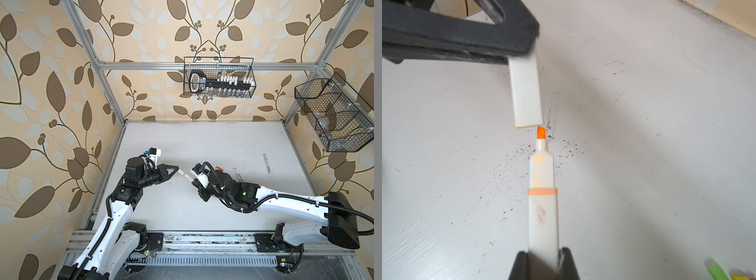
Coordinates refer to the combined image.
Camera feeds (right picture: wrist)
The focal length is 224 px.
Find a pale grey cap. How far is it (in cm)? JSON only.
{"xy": [526, 94], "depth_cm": 10.1}
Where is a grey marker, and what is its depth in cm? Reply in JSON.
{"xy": [543, 205], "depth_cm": 8.9}
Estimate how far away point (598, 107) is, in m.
0.362
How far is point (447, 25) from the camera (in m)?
0.089
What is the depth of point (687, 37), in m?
0.441
